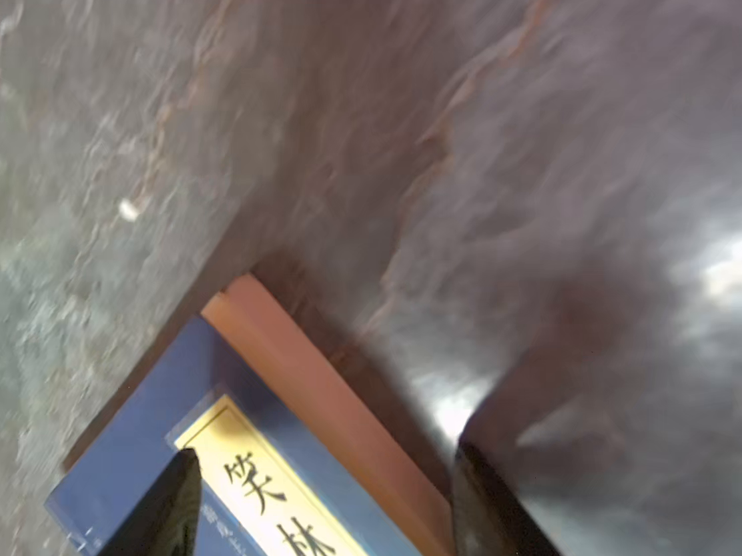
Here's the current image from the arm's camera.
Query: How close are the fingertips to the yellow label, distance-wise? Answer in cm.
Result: 1.6 cm
